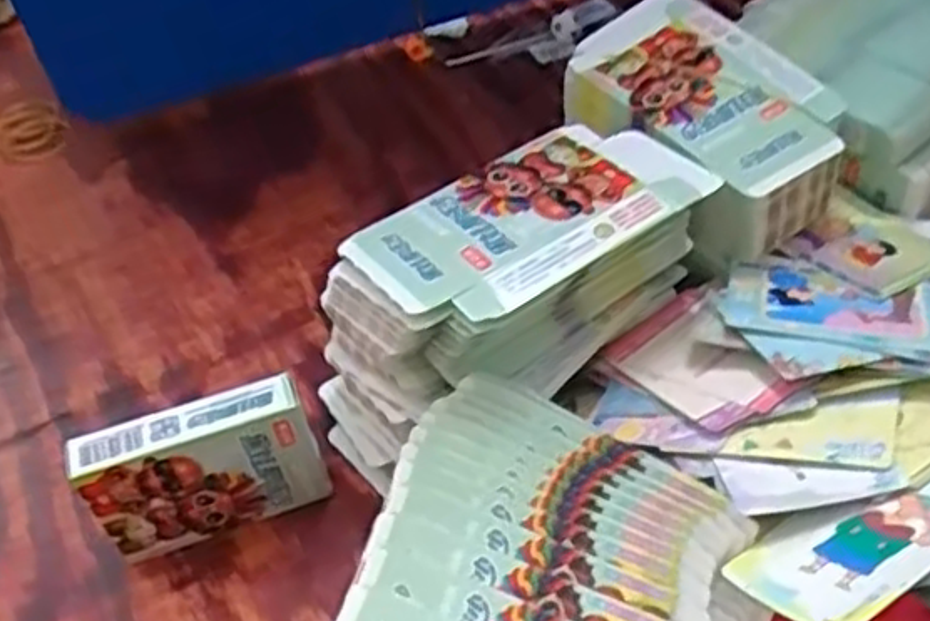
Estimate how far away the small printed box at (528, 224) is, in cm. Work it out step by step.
Edge pixels: (387, 296), (669, 147)
Physical size ≈ 13.6 cm
Apparent size = √((669 - 387)² + (296 - 147)²) = 319 px
Focal length ≈ 990 px
Depth = focal length × physical size / apparent size = 990 × 13.6 / 319 = 42.2 cm
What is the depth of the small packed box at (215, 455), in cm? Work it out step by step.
Edge pixels: (86, 506), (312, 430)
Physical size ≈ 10.2 cm
Apparent size = √((312 - 86)² + (506 - 430)²) = 238 px
Depth = focal length × physical size / apparent size = 990 × 10.2 / 238 = 42.4 cm
